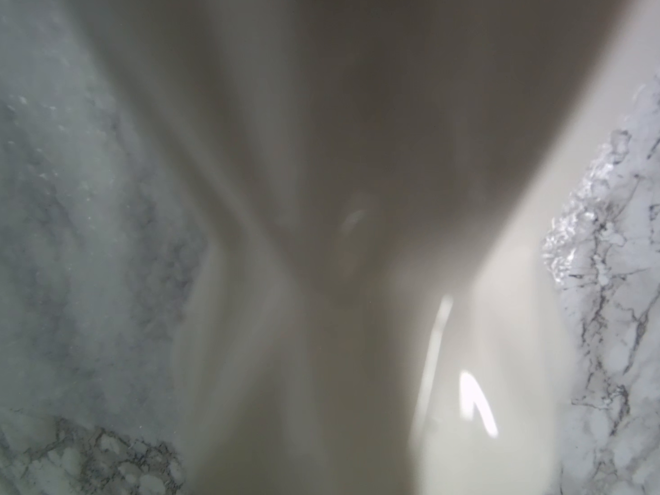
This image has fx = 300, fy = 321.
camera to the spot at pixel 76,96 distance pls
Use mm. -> 138
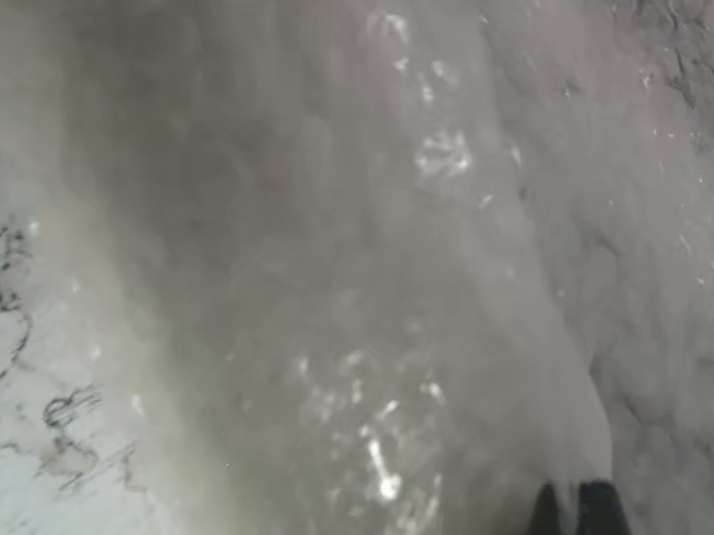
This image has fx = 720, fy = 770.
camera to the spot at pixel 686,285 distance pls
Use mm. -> 169
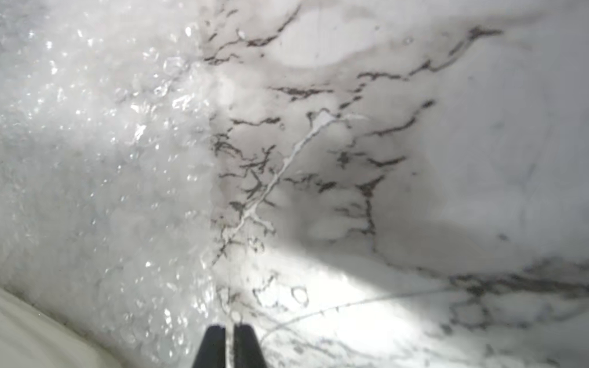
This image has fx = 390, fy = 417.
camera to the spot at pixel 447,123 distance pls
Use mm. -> 90
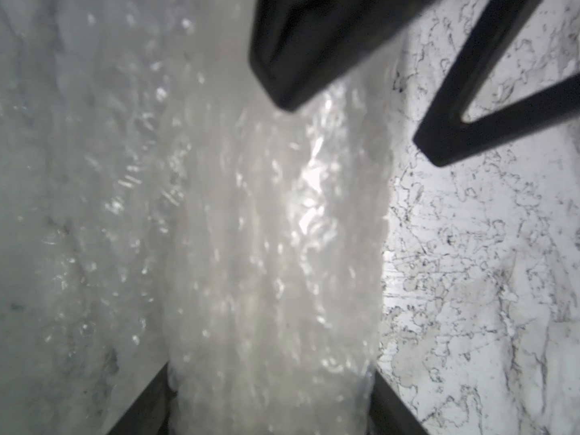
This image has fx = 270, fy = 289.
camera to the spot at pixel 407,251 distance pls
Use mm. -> 141
